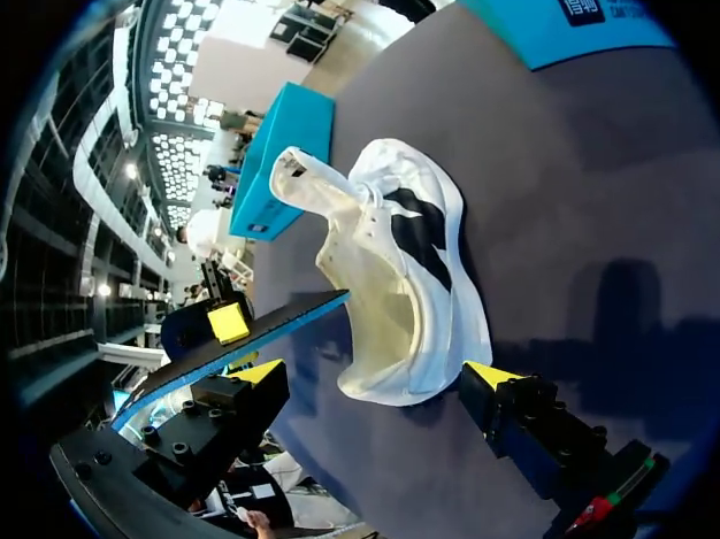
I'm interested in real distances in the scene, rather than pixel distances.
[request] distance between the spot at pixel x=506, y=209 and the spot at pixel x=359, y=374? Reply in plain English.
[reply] Close to 0.186 metres.
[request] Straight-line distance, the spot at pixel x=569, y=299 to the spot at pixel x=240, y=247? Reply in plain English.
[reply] Looks like 2.643 metres.
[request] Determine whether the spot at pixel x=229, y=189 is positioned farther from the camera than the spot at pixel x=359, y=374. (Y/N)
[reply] Y
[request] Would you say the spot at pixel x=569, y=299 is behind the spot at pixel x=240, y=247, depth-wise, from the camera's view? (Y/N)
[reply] N
